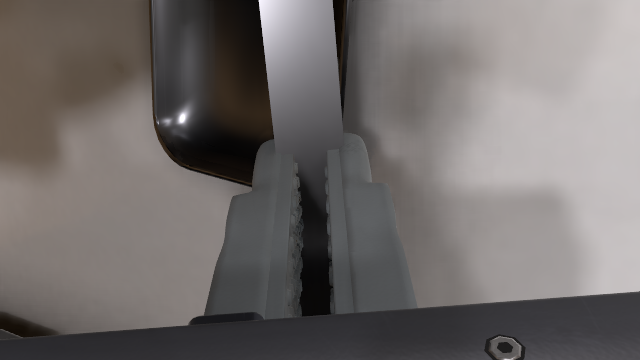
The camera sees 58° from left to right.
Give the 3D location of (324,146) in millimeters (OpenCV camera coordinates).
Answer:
(1, -9, 150)

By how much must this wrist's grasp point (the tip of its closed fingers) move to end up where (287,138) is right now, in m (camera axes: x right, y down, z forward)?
(-0.007, -0.007, -0.015)

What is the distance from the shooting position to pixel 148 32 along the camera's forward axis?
23.7 centimetres

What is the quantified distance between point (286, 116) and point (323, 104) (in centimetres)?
1.0

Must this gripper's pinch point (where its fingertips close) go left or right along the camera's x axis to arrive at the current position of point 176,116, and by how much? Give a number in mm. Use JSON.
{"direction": "left", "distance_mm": 55}

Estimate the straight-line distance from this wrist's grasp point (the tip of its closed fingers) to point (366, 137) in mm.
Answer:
40

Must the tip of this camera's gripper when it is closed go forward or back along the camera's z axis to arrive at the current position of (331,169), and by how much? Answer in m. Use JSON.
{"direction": "back", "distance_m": 0.023}

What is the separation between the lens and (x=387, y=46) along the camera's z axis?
0.185 m

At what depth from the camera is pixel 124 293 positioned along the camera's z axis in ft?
0.957

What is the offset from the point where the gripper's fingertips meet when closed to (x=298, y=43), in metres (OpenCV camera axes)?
(-0.004, -0.030, -0.021)

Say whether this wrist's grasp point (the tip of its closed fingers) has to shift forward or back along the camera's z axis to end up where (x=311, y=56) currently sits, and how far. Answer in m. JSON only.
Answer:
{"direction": "back", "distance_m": 0.020}

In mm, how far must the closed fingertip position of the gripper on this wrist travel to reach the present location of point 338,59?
38

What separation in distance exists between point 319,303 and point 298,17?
0.083m

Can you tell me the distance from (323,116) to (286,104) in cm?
1.0

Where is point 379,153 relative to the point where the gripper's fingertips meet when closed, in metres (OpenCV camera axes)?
(0.022, -0.005, 0.033)

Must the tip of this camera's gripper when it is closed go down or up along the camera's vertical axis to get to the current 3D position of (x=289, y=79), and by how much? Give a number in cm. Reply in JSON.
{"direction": "up", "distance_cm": 2.2}

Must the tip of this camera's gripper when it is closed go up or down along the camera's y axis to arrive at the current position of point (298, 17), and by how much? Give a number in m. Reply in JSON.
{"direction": "up", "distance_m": 0.037}

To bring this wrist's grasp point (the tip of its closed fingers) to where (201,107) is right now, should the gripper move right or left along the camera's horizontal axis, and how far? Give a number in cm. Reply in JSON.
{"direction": "left", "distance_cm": 4.5}

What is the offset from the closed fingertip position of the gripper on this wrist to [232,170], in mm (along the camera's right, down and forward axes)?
(-31, 0, 51)

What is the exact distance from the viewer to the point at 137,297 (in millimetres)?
287
